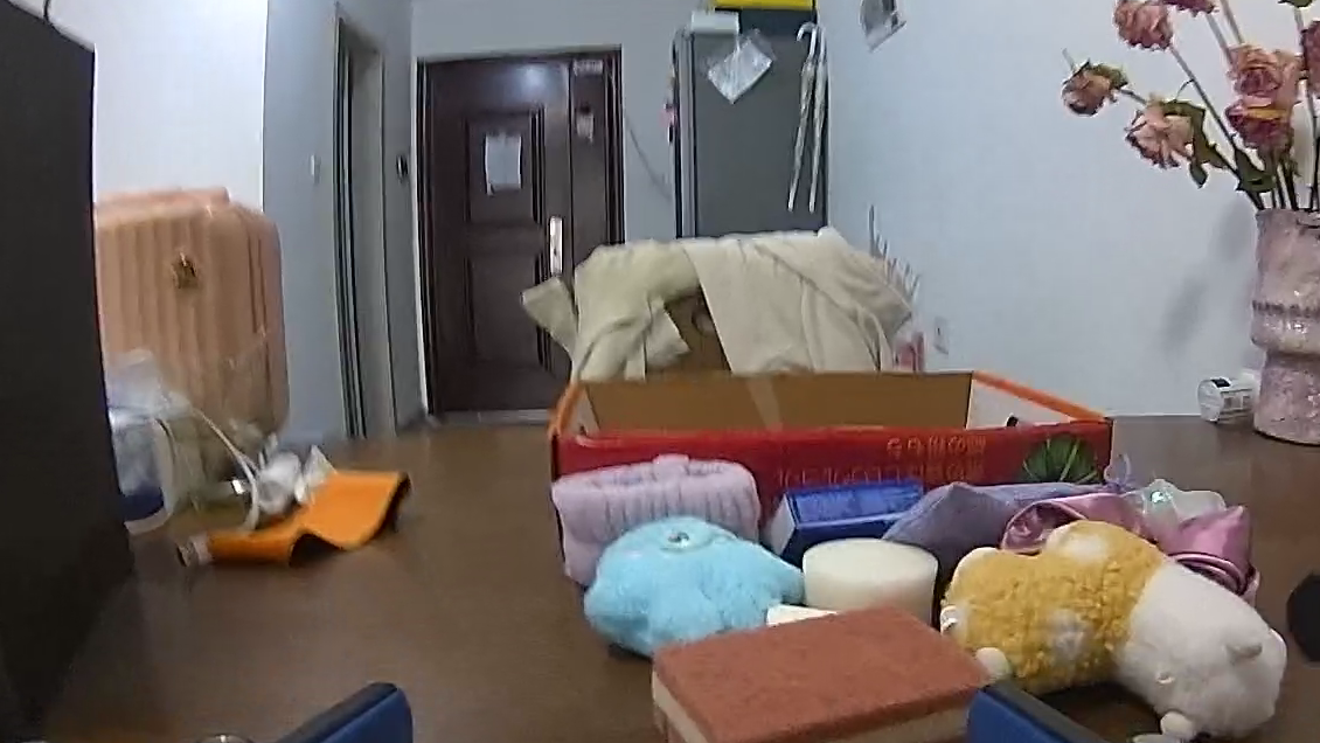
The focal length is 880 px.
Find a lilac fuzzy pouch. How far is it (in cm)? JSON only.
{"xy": [609, 501], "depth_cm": 41.8}
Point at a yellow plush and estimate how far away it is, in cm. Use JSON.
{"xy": [1095, 606], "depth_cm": 29.5}
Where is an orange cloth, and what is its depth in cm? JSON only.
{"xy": [355, 506], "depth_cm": 52.5}
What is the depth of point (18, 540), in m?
0.289
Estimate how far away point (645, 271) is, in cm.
133.7
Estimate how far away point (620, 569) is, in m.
0.365
